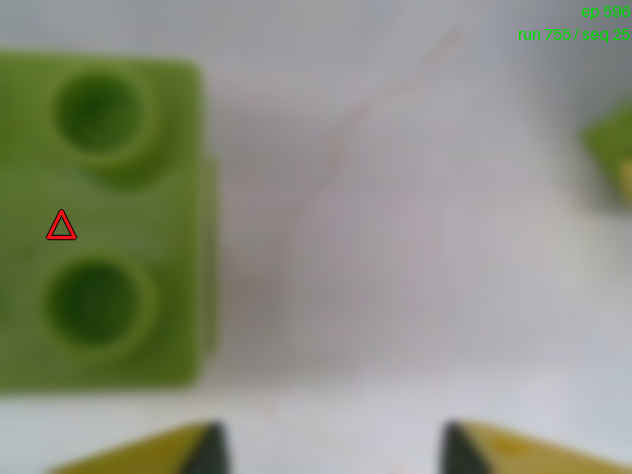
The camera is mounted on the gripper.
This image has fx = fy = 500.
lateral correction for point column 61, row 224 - Left.
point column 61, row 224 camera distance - 60 mm.
